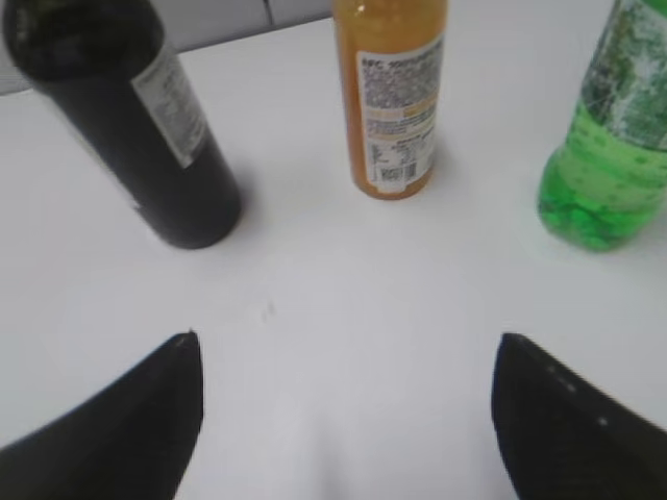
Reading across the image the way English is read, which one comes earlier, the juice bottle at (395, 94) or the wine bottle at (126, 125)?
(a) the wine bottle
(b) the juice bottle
(a) the wine bottle
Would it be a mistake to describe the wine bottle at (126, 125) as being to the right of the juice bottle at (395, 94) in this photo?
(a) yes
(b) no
(a) yes
